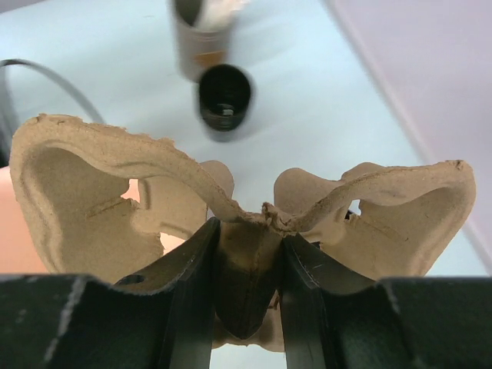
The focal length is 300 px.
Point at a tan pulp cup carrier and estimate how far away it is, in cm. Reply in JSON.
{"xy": [72, 167], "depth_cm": 12.9}
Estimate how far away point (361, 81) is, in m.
0.66
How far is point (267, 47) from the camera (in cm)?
63.6
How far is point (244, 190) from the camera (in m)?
0.57
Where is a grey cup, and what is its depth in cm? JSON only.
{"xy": [202, 50], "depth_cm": 49.2}
